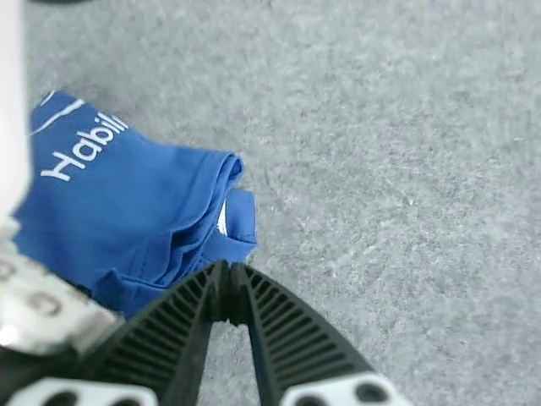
how far away is the spot at pixel x=465, y=95 from the camera in this shot
Report lengths in centimeters.
I'd say 28.3 centimeters.
Tell me how far it is between the spot at pixel x=522, y=47 and the spot at pixel x=450, y=282. Report lengths in centimeters.
The distance is about 20.3 centimeters.
Tell me the distance from the camera to the spot at pixel x=89, y=89. Report lengths in centimeters.
29.9 centimeters, roughly.
Say which is more distant from the camera: the spot at pixel x=231, y=106 or the spot at pixel x=450, y=282.
It's the spot at pixel x=231, y=106.
